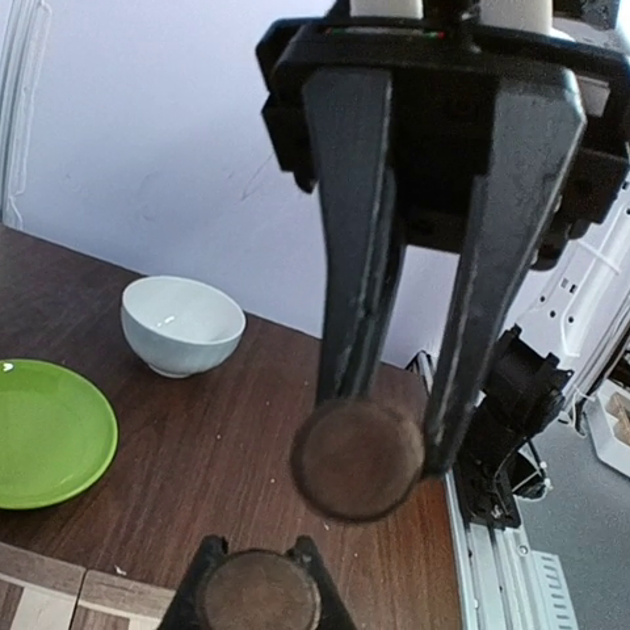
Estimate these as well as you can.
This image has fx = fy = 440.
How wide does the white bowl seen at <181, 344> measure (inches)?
4.4
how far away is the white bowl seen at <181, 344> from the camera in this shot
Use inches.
14.3
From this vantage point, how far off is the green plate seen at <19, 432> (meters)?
0.295
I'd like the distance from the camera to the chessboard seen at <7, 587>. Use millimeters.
181
